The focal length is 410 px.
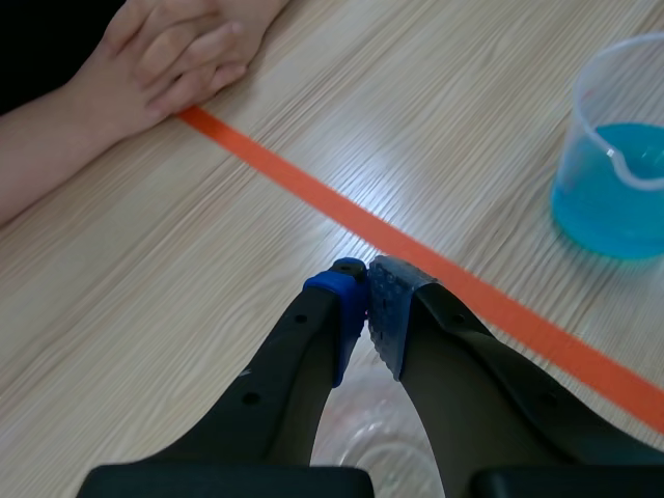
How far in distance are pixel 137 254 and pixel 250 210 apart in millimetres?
92

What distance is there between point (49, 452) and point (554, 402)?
295 mm

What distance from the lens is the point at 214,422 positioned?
0.197 ft

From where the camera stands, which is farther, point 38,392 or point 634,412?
point 38,392

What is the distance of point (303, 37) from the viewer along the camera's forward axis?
1.293 feet

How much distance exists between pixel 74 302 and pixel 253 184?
0.158m

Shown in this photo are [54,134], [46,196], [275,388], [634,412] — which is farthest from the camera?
[46,196]

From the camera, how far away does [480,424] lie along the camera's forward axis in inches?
2.83

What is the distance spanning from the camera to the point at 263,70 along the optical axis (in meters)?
0.382

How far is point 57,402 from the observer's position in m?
0.262

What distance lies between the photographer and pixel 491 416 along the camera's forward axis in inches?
2.72

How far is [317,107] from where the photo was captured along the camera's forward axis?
344 mm

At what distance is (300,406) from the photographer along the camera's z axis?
7.3 cm

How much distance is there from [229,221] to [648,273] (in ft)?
0.883

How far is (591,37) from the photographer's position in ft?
1.056

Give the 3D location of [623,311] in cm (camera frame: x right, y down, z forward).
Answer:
(15.8, 3.0, 22.1)

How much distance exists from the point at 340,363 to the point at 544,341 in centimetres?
16.3

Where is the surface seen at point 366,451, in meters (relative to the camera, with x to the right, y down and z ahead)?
(0.017, 0.102, 0.214)

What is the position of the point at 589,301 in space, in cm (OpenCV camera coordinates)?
(14.3, 2.5, 22.8)

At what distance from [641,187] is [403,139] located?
0.167 m

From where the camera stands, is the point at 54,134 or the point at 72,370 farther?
the point at 54,134

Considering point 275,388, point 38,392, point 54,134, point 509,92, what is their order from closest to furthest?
point 275,388, point 38,392, point 509,92, point 54,134

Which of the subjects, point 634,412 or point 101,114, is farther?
point 101,114
